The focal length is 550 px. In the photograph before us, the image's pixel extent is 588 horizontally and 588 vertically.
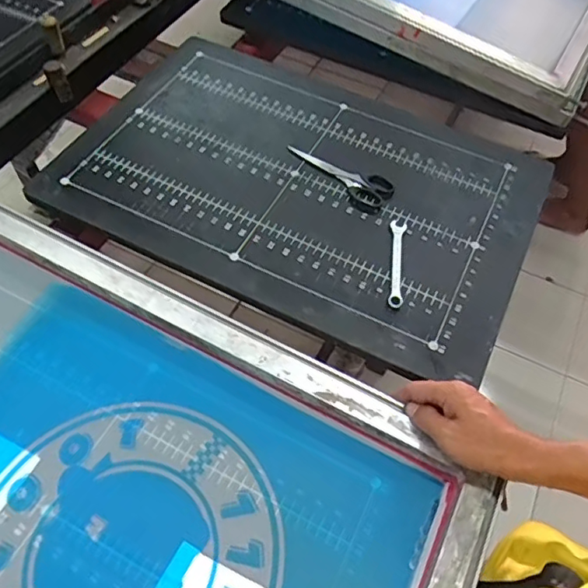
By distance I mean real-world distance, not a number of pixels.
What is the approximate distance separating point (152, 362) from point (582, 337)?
58.92 inches

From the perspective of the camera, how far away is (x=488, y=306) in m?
0.643

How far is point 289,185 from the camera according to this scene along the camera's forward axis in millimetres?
732

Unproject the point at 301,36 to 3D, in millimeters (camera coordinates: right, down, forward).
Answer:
(13, -444, 951)

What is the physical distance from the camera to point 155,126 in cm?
79.0

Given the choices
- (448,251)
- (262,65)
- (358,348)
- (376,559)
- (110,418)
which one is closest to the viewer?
(376,559)

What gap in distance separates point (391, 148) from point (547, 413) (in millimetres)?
1062

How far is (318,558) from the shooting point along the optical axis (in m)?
0.479

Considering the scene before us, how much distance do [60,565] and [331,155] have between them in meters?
0.574

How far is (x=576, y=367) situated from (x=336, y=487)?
1351 mm

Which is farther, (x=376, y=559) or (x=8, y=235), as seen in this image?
(x=8, y=235)

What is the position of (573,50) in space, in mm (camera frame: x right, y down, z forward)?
(467, -406, 921)

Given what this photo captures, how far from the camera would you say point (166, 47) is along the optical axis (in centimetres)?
106.7

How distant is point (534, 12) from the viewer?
0.989m

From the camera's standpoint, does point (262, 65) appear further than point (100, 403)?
Yes

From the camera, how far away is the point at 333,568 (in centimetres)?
47.5

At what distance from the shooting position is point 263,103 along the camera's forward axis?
0.826m

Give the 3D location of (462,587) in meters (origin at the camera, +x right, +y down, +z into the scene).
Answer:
(0.137, 0.238, 0.448)

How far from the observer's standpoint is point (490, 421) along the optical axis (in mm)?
466

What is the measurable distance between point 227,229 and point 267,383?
22.0cm

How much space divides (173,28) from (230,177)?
49.0 centimetres

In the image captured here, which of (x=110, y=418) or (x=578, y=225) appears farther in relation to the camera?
(x=578, y=225)

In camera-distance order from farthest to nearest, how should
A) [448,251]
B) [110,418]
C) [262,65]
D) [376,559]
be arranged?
1. [262,65]
2. [448,251]
3. [110,418]
4. [376,559]
